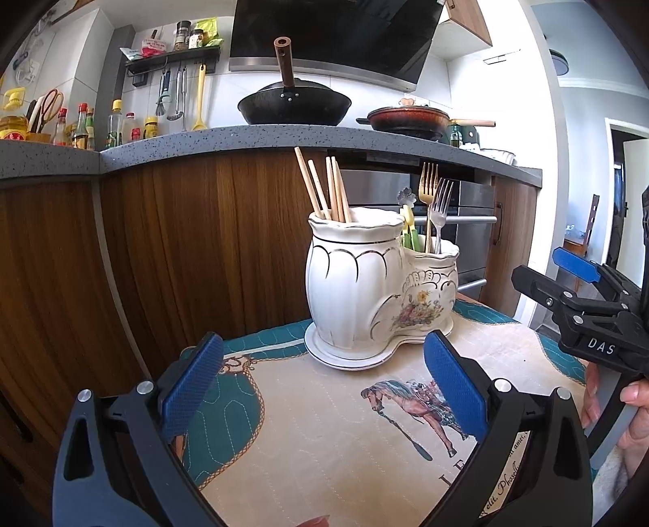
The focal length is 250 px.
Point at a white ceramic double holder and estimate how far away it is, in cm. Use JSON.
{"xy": [365, 292], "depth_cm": 19.4}
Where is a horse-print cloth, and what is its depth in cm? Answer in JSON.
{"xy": [325, 426], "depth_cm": 17.6}
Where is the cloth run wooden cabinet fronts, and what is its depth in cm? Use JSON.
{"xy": [162, 243], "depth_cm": 40.2}
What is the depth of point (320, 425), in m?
0.18
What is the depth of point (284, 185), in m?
0.45
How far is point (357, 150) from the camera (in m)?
0.47
